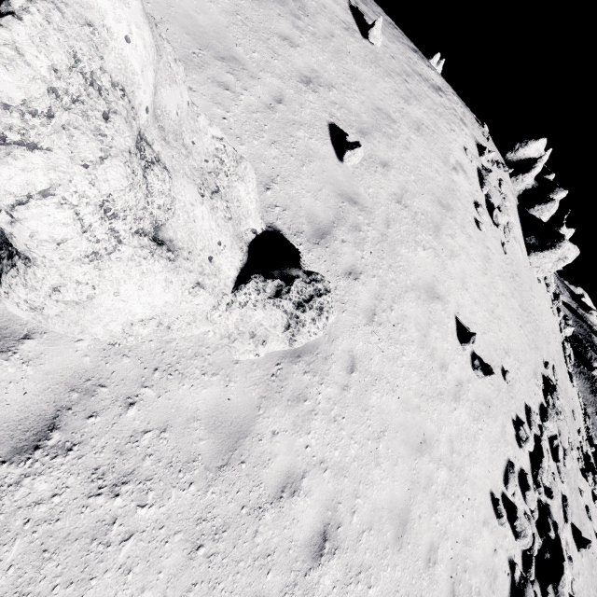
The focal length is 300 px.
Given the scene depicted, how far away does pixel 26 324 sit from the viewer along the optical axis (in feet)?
10.6

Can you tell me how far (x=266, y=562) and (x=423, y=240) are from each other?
8.88 meters

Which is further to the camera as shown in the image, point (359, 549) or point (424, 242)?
point (424, 242)

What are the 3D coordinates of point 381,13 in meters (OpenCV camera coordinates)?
(4.08, -13.93, 14.59)

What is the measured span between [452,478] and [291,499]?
5083mm

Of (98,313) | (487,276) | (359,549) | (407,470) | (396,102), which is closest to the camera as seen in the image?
(98,313)

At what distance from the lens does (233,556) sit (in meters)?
3.80

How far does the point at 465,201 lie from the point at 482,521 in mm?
11663

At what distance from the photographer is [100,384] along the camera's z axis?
3461 mm

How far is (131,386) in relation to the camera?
364 centimetres

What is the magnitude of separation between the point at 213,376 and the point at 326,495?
9.10 feet

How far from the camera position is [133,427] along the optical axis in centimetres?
354

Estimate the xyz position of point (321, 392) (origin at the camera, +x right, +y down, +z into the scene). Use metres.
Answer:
(0.42, 1.70, 5.42)

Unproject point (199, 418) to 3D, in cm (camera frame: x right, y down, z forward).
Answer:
(-134, 161, 401)

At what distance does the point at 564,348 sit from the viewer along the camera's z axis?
24656 mm

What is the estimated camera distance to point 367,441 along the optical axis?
5.82m

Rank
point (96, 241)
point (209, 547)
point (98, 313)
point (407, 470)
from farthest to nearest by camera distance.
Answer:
1. point (407, 470)
2. point (209, 547)
3. point (98, 313)
4. point (96, 241)

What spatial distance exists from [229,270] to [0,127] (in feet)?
8.75

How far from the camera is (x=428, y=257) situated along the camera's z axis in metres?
9.44

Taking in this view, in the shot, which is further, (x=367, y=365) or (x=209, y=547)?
(x=367, y=365)

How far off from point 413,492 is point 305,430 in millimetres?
3256

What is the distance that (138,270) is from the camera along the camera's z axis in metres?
3.16

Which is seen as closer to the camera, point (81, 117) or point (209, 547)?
point (81, 117)
